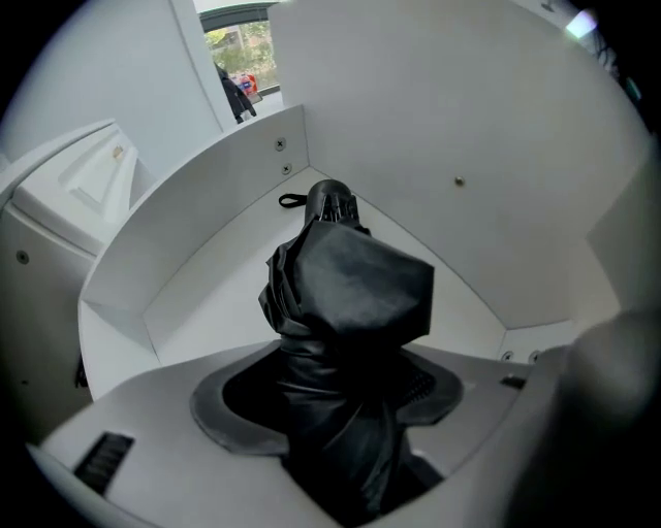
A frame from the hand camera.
If you measured straight from the spot at pixel (x=403, y=178) to the spot at pixel (x=367, y=152) with a ruler, what would you get? (Unit: centimeters) Roughly is fine. Just the number.
4
How far back from the lens is the spot at pixel (x=457, y=190)? (Unit: centimeters) Roughly is fine. Just the number.
8
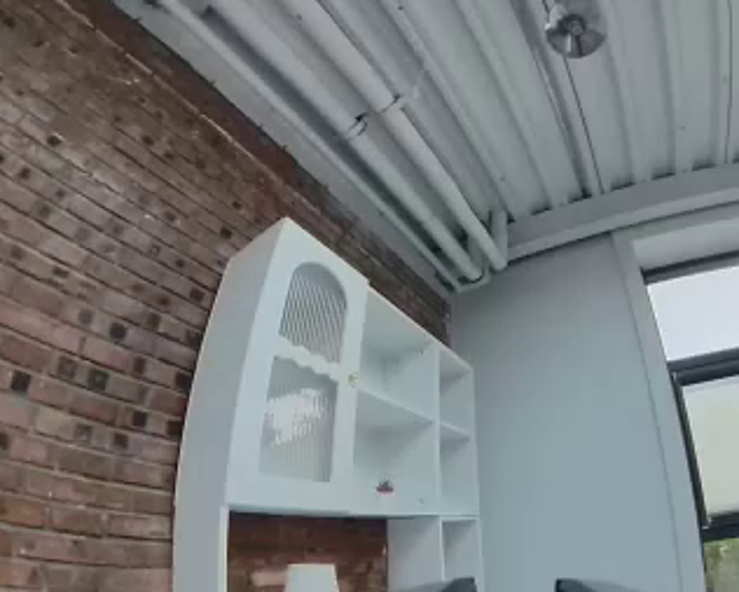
If you measured straight from the spot at pixel (x=595, y=111) to the spot at pixel (x=571, y=469) with a ruler, what would you get? (Unit: centimeters) Roughly is fine. Just the number.
175
How far back from the lens is the spot at pixel (x=700, y=583)? (Unit: centimeters) Roughly is fine. Just the number.
61
